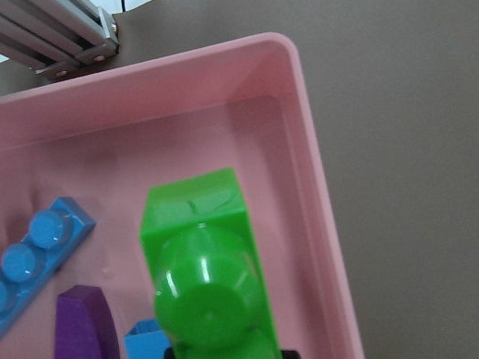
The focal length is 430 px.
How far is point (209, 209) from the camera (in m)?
0.12
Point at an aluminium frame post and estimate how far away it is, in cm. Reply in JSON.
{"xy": [13, 5], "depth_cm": 23.5}
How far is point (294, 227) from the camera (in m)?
0.30
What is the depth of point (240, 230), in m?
0.12
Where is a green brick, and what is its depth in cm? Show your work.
Location: (206, 281)
Edge pixels: (154, 289), (261, 264)
Size in pixels = sqrt((261 - 154)**2 + (289 - 264)**2) = 110 px
True size ~ 3.0 cm
Depth = focal length * true size / size in pixels = 430 * 3.0 / 110 = 11.7 cm
